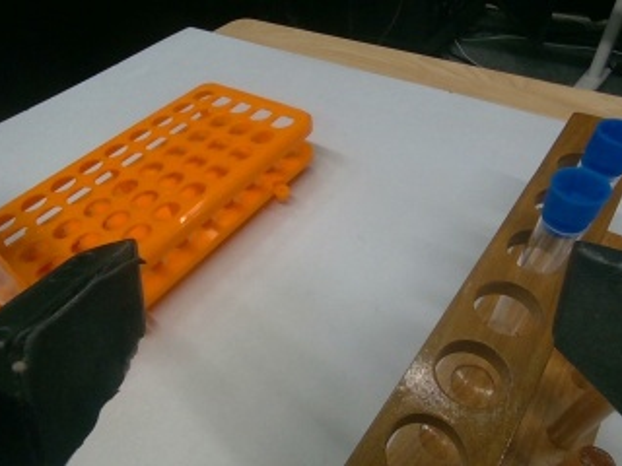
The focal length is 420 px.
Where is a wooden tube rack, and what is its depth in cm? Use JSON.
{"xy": [486, 385], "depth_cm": 13.2}
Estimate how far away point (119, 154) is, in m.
0.310
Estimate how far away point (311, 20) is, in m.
1.531
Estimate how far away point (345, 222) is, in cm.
30.3
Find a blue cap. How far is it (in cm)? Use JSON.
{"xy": [578, 193], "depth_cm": 12.8}
